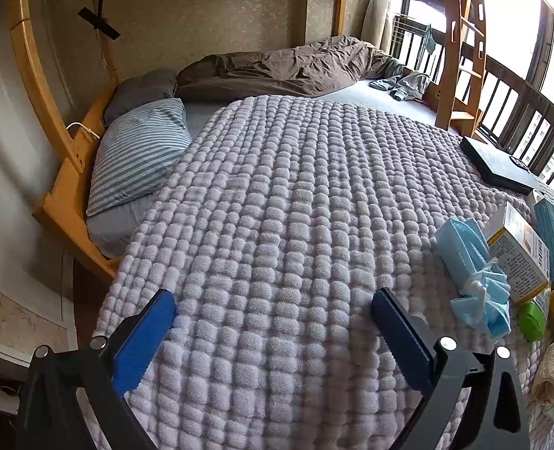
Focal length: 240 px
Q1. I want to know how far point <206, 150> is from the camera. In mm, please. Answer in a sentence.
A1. From the viewpoint of this photo, point <206, 150> is 160 millimetres away.

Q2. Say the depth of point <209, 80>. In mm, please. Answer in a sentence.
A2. The depth of point <209, 80> is 1109 millimetres.

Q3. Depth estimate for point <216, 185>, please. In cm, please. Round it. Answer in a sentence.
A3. Measured from the camera, point <216, 185> is 14 centimetres away.

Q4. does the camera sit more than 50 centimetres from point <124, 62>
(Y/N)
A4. Y

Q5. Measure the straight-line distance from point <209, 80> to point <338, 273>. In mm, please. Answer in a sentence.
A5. The actual distance between point <209, 80> and point <338, 273> is close to 1363 millimetres.

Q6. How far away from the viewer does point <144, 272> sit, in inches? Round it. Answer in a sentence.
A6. Point <144, 272> sits 4 inches from the camera.

